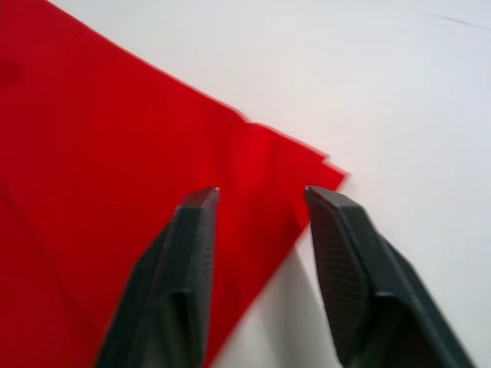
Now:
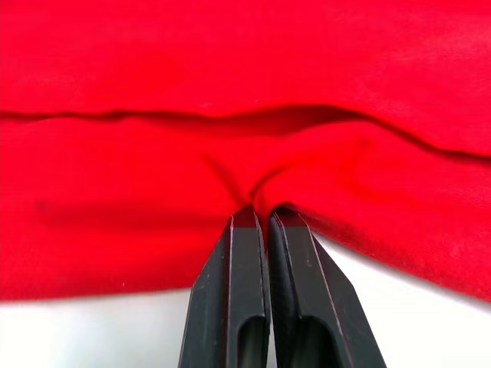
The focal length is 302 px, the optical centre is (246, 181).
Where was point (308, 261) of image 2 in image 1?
on the gripper
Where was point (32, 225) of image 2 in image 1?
out of view
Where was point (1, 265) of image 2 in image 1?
out of view
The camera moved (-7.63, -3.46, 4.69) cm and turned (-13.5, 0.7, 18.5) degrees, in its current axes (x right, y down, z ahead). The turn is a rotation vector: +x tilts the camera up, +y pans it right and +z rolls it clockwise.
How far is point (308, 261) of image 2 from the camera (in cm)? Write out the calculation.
In image 1: it moves with the camera, so can't triangulate
Estimated depth ≈ 6.6 cm
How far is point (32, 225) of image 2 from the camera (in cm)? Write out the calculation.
In image 1: out of view, so can't triangulate
Estimated depth ≈ 9.7 cm
